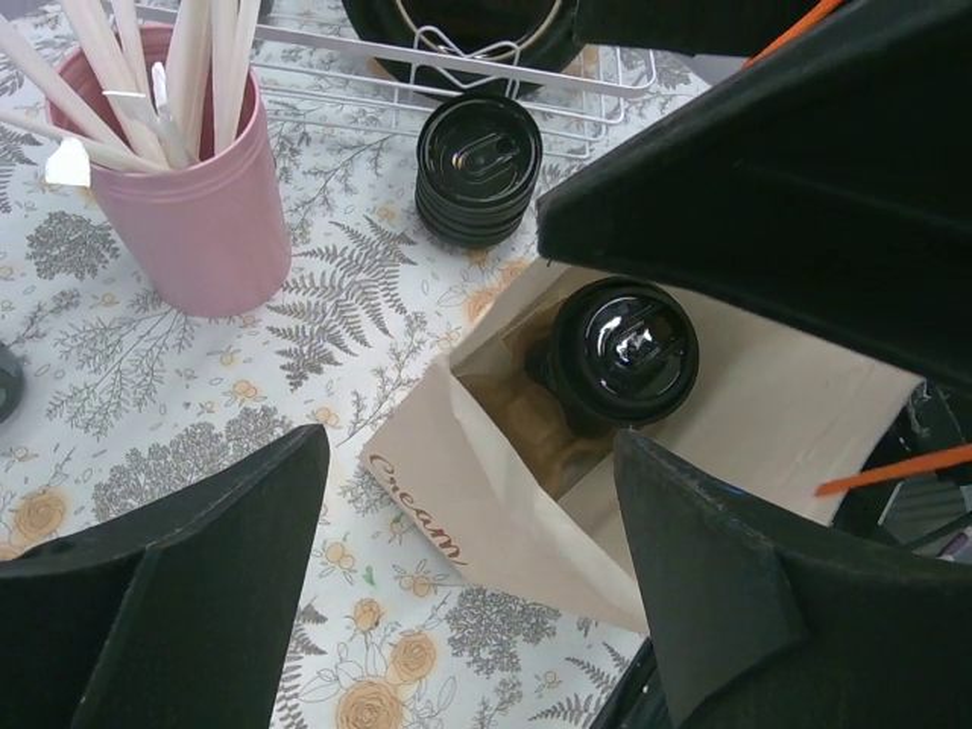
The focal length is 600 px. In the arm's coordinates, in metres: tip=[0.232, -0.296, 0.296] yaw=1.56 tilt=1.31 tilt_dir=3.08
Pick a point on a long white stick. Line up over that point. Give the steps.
Long white stick: at (63, 90)
Spot straight below the gripper: (392, 563)
Offset right in the image ≈ -0.189 m
Offset up in the image ≈ 0.204 m
Image right, in the arm's axes = (cos(yaw), sin(yaw)) = (cos(1.56), sin(1.56)) = (0.011, 1.000)
Image up, in the arm's axes = (-sin(yaw), cos(yaw)) = (-1.000, 0.011)
Move = offset right × image right + offset up × image up = -0.189 × (0.011, 1.000) + 0.204 × (-1.000, 0.011) = (-0.206, -0.187) m
Target = tip + move = (0.232, -0.296) + (-0.206, -0.187) = (0.026, -0.483) m
Length of the move = √((-0.206)² + (-0.187)²) = 0.278 m
Lined up already (within 0.02 m)? 0.278 ≥ 0.02, so no
